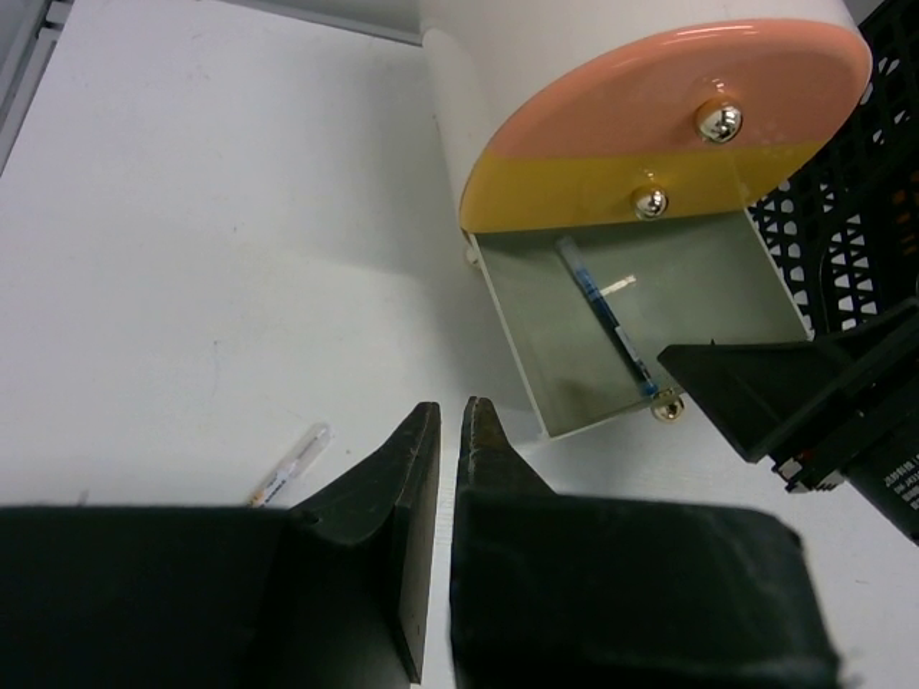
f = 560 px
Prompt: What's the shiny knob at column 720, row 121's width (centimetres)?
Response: 2.1

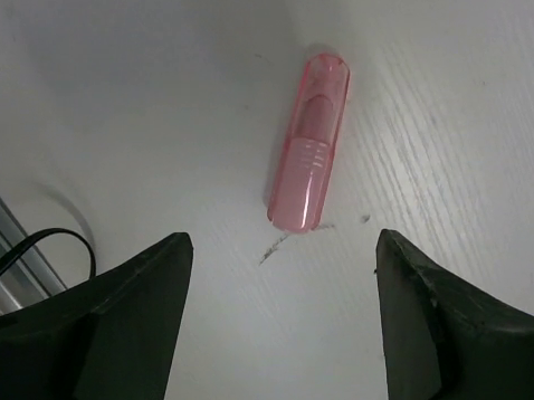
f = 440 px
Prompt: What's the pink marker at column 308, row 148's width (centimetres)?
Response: 2.4

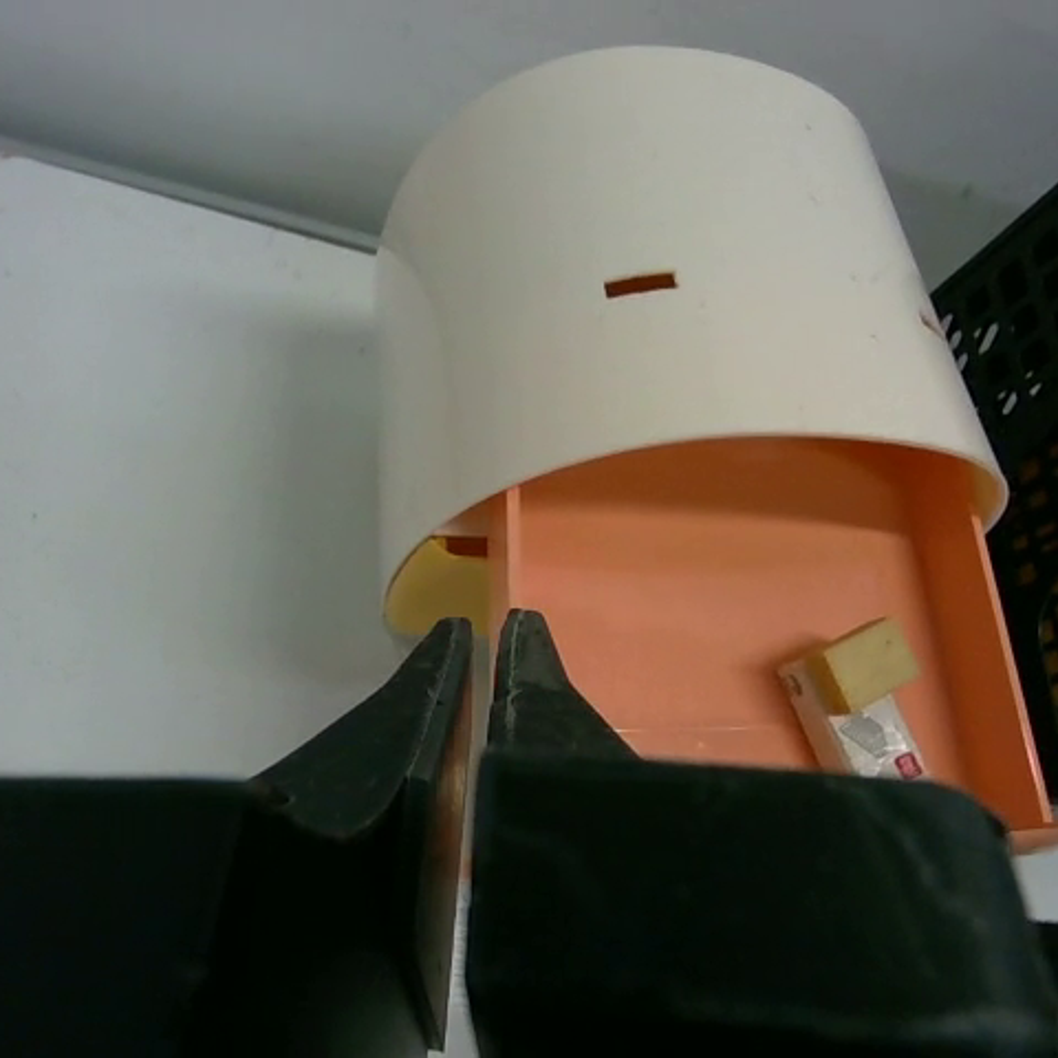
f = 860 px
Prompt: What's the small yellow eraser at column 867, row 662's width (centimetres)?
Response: 2.2

